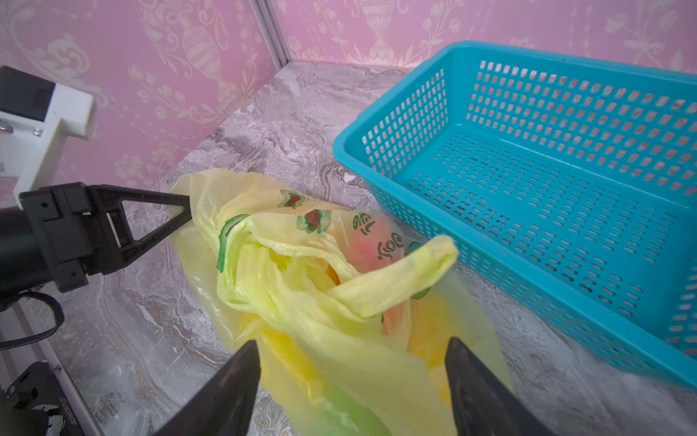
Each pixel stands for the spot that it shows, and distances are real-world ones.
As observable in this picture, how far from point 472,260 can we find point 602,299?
0.123m

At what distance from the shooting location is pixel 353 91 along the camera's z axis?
53.5 centimetres

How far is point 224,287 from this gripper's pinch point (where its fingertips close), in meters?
0.116

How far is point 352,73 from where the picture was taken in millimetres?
581

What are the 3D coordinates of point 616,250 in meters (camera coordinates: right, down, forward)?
(0.273, 0.037, 0.250)

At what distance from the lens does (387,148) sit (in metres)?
0.328

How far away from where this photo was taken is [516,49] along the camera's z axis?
0.306 meters

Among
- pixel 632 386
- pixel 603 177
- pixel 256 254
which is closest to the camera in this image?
pixel 256 254

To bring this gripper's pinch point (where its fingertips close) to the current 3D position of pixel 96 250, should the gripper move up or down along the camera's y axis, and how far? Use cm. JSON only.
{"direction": "up", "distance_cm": 2.2}

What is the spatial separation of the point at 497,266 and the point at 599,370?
4.63 inches

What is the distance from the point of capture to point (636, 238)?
0.252 metres

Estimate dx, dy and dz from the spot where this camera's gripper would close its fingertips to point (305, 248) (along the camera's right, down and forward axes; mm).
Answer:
(-29, -28, 69)

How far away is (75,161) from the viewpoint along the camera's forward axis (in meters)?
0.444

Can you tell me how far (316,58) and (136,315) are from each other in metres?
0.678

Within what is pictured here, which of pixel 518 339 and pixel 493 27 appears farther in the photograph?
pixel 493 27

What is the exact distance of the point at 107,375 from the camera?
0.958 ft

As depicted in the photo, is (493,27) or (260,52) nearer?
(493,27)

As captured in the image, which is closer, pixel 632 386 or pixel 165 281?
pixel 632 386

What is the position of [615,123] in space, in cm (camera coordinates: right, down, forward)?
(29.1, -9.1, 26.8)

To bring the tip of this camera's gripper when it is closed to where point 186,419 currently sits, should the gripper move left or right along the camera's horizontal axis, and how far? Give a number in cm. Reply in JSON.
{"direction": "left", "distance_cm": 3.9}

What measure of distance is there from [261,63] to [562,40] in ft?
2.256

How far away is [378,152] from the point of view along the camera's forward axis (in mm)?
320

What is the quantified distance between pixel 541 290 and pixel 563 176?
0.232 metres

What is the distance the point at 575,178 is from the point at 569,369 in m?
0.211

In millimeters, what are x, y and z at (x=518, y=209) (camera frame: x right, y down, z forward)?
(204, -4, 298)

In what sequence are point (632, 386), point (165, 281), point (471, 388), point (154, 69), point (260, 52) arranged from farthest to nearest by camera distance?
point (260, 52) > point (154, 69) > point (165, 281) > point (632, 386) > point (471, 388)

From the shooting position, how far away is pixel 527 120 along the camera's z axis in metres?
0.328
